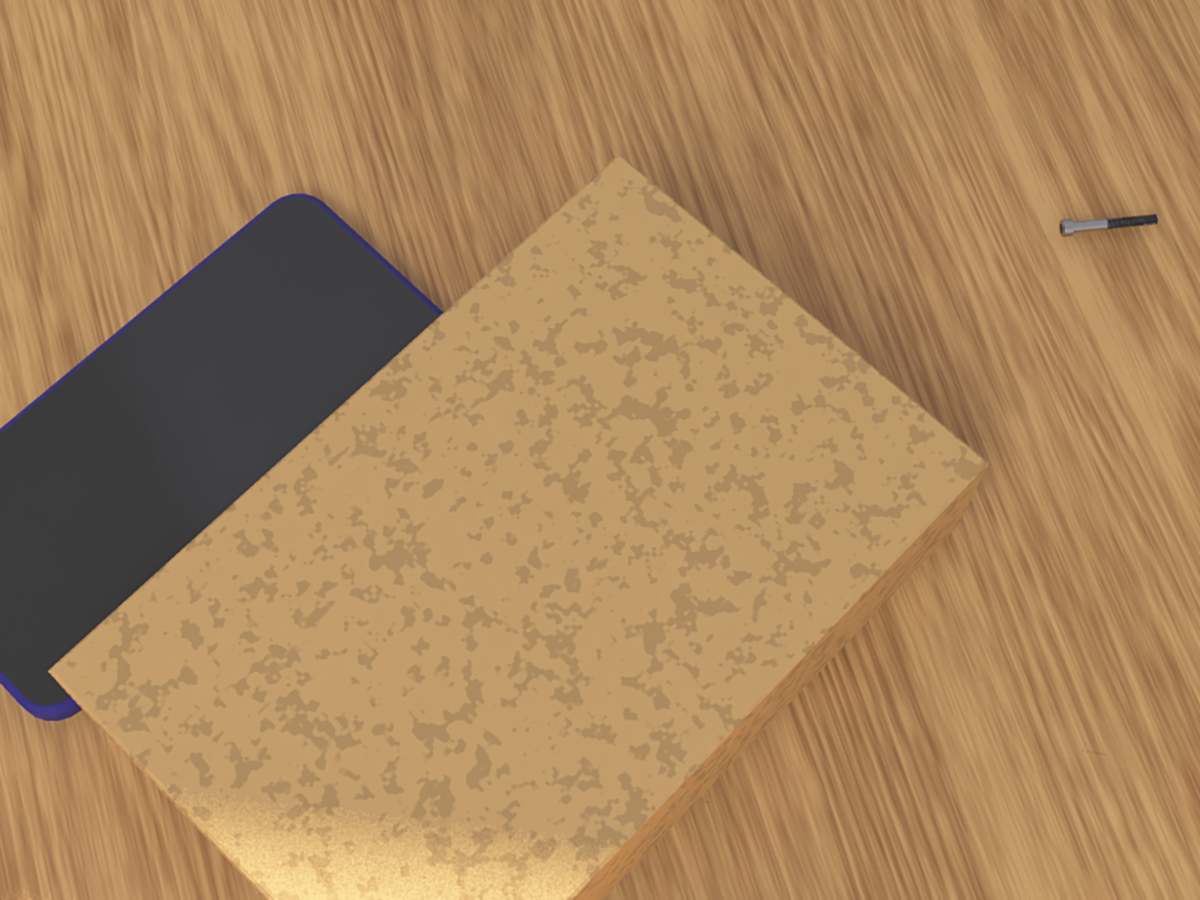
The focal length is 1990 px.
Give the depth of the spot at <678, 576> relative to the camera. [millimeters] Roughly is fine.
443 mm
Give the depth of the box seen at <529, 575> relative to the camera. [millimeters] Roughly is fine.
442 mm
Give the depth of the spot at <465, 813> relative to the camera. [millimeters] Roughly is fine.
422 mm
Give the depth of the bolt seen at <1105, 224> relative to the camera. [millimeters] Roughly is fine.
524 mm
Give the depth of the phone seen at <182, 423> relative to the camera. [millimeters] Roughly is fine.
495 mm
